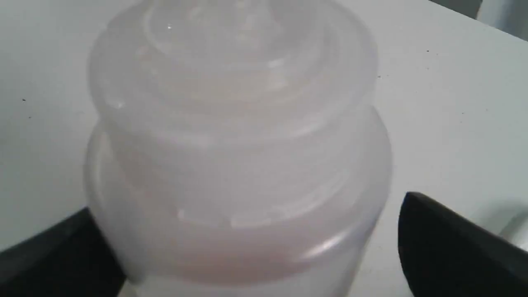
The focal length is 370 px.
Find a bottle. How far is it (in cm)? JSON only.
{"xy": [239, 144], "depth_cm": 26.7}
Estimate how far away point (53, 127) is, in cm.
29.0
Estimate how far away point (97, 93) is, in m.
0.311
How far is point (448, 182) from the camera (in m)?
0.259
